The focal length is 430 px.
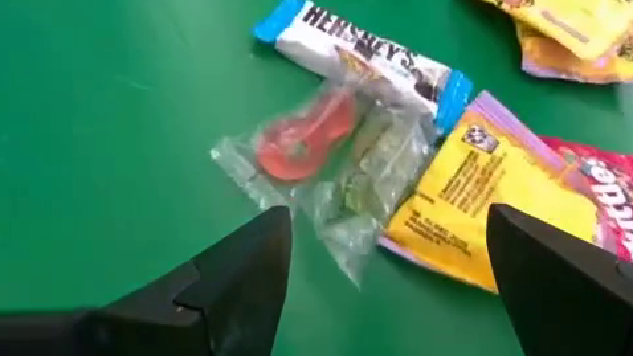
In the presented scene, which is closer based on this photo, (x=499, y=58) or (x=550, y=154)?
(x=550, y=154)

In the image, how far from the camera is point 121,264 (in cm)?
14.1

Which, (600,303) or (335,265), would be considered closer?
(600,303)

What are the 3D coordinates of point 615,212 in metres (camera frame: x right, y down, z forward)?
(0.119, 0.014, 0.162)

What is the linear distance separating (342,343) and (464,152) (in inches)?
3.11

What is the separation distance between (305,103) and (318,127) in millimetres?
14

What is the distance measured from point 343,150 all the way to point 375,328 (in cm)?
6.5

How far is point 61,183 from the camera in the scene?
0.481 ft

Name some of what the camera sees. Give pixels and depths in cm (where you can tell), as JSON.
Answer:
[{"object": "clear-wrapped sweet", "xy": [321, 167]}, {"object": "blue-and-white bar", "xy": [362, 54], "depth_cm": 17.7}, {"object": "yellow packet", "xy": [468, 192], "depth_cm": 14.9}]

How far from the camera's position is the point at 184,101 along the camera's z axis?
16.5 centimetres

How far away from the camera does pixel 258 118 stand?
6.60 inches

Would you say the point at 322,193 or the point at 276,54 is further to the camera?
the point at 276,54

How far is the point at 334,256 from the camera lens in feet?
0.500

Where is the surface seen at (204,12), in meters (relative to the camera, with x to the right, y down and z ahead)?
(-0.047, -0.070, 0.182)

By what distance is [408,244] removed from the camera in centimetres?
15.2

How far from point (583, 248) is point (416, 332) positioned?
8.2 centimetres

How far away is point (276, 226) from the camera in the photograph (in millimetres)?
93

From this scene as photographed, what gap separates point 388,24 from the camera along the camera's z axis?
0.650ft
